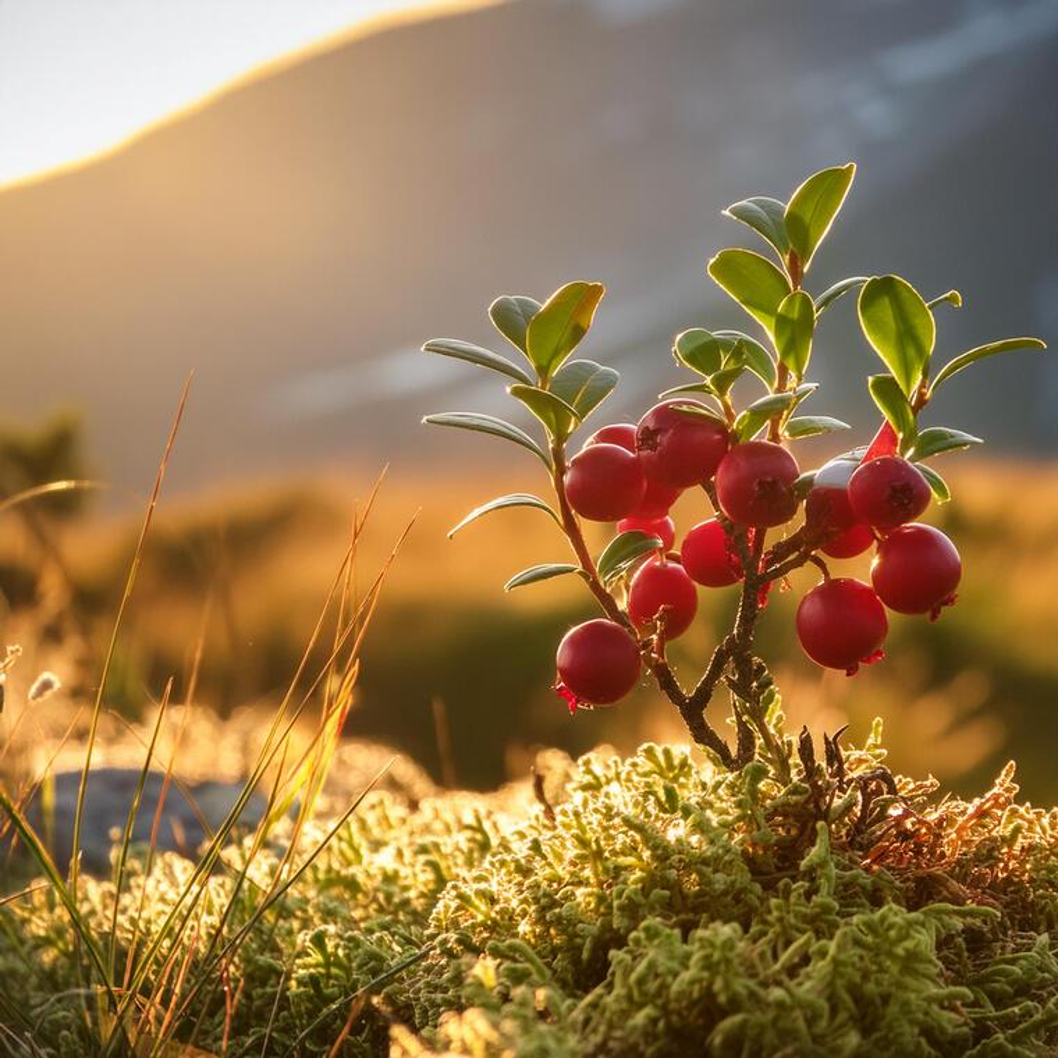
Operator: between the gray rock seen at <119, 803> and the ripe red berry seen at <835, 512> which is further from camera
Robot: gray rock
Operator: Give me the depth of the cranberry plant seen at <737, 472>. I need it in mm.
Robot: 166
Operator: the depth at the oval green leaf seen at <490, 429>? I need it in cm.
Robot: 17.7
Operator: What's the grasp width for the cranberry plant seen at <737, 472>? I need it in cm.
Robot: 5.7
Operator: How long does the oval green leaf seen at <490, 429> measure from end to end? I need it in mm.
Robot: 13
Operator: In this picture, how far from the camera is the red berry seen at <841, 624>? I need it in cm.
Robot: 16.8
